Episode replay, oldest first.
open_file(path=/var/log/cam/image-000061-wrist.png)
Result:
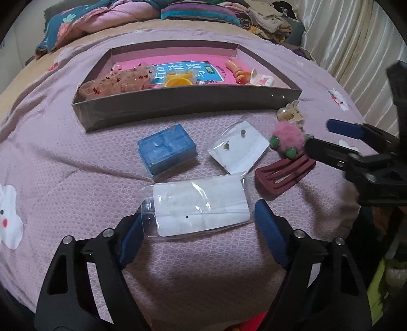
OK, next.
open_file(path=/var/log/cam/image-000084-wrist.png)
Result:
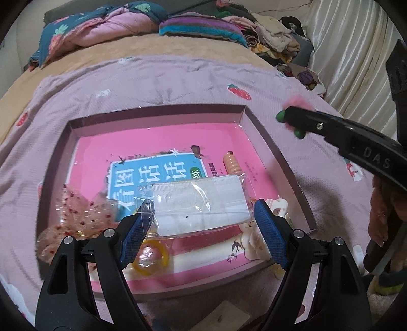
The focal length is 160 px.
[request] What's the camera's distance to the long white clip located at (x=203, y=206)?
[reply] 0.106 m
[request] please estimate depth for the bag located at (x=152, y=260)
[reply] 0.118 m
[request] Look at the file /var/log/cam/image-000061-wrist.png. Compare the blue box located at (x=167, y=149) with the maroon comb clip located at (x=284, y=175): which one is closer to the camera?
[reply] the blue box
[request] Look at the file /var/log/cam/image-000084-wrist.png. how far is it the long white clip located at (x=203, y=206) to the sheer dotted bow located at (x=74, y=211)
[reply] 0.134 m
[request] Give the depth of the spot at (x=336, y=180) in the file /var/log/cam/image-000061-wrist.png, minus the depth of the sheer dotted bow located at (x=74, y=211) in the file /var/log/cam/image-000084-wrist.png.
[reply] 0.046 m
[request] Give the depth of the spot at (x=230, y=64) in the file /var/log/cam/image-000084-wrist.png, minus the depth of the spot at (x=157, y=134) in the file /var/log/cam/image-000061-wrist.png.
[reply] 0.352 m
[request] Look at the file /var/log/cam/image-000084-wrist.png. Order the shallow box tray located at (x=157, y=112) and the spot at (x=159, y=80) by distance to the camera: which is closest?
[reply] the shallow box tray located at (x=157, y=112)
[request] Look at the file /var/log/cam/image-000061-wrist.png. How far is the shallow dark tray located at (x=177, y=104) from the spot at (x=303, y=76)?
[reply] 0.411 m
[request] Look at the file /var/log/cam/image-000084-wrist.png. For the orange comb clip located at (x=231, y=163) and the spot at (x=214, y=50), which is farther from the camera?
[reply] the spot at (x=214, y=50)
